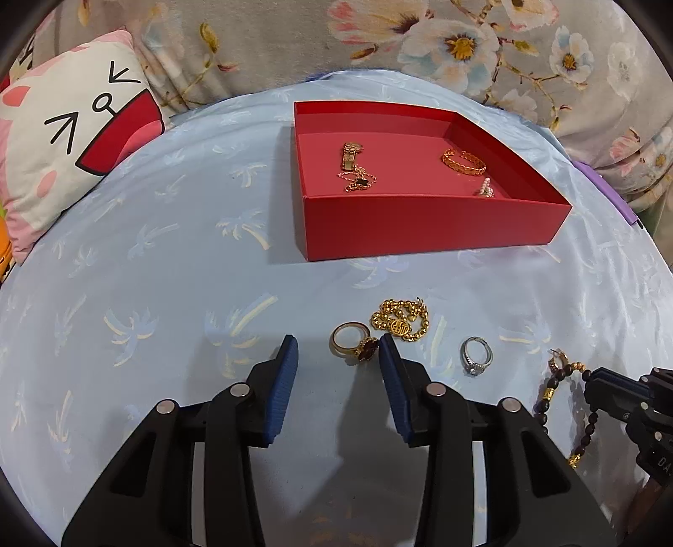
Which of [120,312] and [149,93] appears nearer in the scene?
[120,312]

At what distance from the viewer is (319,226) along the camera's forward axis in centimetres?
14.4

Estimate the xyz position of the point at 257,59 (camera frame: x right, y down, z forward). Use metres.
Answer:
(-0.147, -0.396, 0.340)

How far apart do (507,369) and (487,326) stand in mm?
31

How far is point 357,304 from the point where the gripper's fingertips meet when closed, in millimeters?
27

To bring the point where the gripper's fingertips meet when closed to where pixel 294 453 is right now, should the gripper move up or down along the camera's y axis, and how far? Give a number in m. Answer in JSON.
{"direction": "down", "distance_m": 0.045}

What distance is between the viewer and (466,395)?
0.111m

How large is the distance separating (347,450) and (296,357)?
5.1 centimetres

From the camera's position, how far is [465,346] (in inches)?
5.06

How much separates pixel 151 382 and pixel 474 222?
22.5 cm

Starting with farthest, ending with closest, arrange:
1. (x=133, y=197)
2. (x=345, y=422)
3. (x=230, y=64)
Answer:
(x=230, y=64) → (x=133, y=197) → (x=345, y=422)

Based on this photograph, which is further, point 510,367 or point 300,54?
point 300,54

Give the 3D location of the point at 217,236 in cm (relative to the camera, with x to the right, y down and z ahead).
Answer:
(-9.1, -2.8, 18.1)

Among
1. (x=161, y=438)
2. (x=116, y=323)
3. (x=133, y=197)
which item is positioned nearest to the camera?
(x=161, y=438)

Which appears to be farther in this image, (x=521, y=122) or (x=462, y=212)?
(x=521, y=122)

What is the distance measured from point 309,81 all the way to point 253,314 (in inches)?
18.44

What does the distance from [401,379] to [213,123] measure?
400 millimetres

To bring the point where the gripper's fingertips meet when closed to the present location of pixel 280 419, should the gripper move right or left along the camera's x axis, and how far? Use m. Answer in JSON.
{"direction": "left", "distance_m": 0.019}

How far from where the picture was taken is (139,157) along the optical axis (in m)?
0.272

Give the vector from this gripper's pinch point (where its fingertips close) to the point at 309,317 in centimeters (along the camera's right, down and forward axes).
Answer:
(-1.5, -1.1, 1.0)

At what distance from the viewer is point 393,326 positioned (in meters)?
0.135

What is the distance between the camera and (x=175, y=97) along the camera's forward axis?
368 millimetres

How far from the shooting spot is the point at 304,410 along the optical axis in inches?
4.22

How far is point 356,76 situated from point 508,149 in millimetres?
315

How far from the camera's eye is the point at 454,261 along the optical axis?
0.567 ft

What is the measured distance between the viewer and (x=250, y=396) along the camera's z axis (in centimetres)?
7.4

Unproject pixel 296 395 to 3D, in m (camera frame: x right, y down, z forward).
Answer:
(-0.019, 0.058, 0.112)
